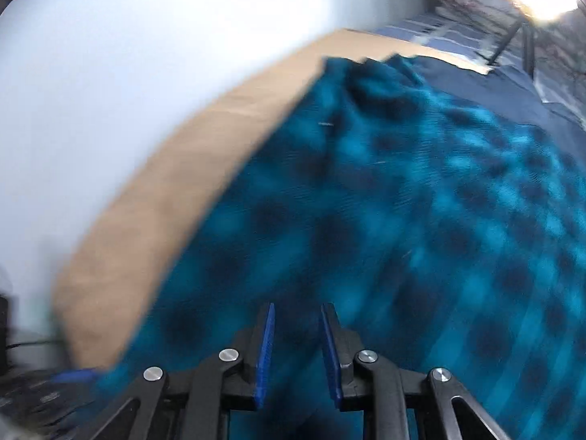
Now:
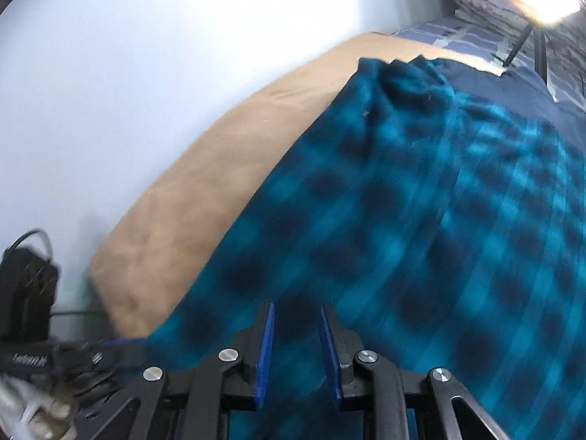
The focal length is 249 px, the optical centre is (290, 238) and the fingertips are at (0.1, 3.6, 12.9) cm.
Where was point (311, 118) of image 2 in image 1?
[266, 130]
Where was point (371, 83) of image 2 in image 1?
[335, 86]
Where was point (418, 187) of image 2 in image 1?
[386, 214]
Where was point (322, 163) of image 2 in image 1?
[272, 187]
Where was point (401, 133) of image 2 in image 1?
[368, 145]
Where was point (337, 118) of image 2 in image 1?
[293, 130]
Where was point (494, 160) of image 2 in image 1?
[478, 174]
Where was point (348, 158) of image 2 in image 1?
[304, 179]
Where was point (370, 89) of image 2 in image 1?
[334, 93]
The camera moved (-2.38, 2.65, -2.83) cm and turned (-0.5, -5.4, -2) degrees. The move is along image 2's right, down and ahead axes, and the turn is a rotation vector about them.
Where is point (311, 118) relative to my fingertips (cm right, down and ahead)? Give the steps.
Match in image 1: (266, 130)
Lens distortion: too large to triangulate
Depth ≈ 29.5 cm
Right of the camera ≈ 2.6 cm
Down from the camera ≈ -15.5 cm
Offset = (right, down, depth) - fingertips = (2.6, -15.5, 29.5) - (0.1, 3.6, 12.9) = (2.5, -19.1, 16.6) cm
Would the fingertips close on that exact spot? no
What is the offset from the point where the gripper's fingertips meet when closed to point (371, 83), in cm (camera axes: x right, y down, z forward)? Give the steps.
Match in image 1: (335, 86)
Lens distortion: too large to triangulate
Depth ≈ 24.2 cm
Right of the camera ≈ 9.5 cm
Down from the camera ≈ -18.3 cm
Offset = (right, down, depth) - fingertips = (9.5, -18.3, 24.2) - (0.1, 3.6, 12.9) = (9.4, -21.9, 11.3) cm
Would the fingertips close on that exact spot? no
